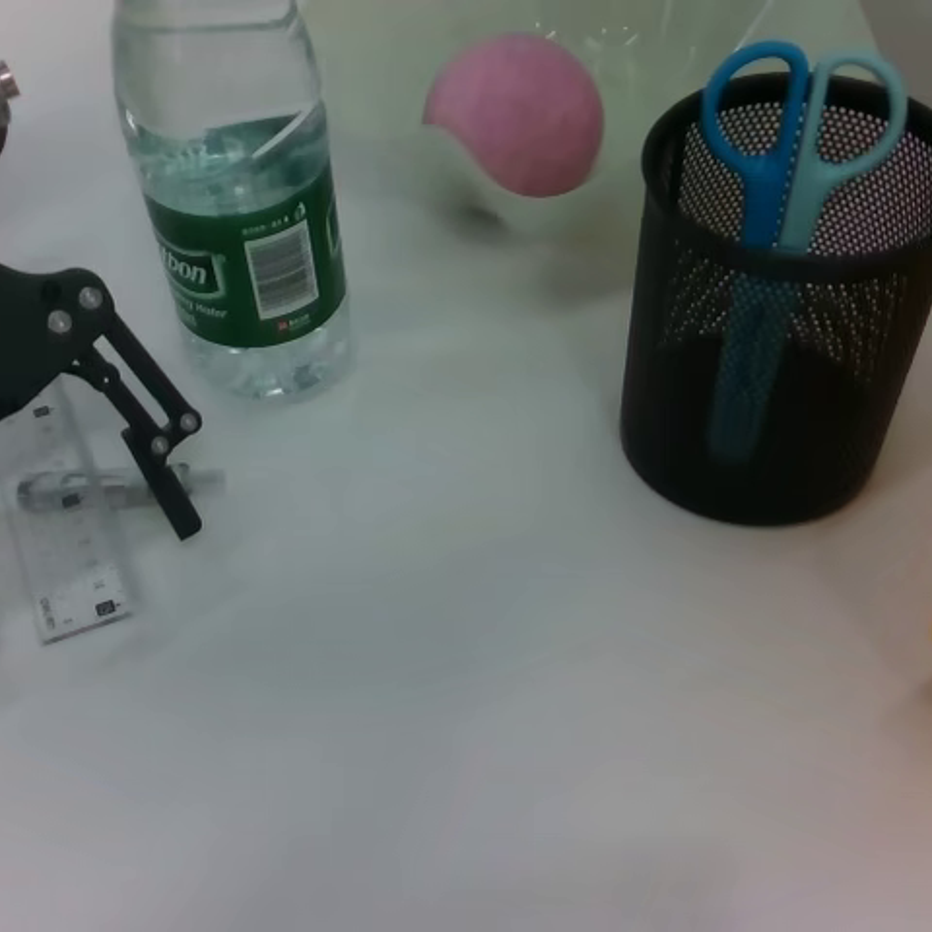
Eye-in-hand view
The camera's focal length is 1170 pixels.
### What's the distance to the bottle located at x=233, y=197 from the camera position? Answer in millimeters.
341 mm

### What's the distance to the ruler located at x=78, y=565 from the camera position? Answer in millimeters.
359 mm

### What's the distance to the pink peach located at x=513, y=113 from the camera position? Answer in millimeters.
419 mm

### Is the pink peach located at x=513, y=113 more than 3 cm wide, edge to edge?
Yes

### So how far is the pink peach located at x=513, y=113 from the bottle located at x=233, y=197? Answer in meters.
0.128 m

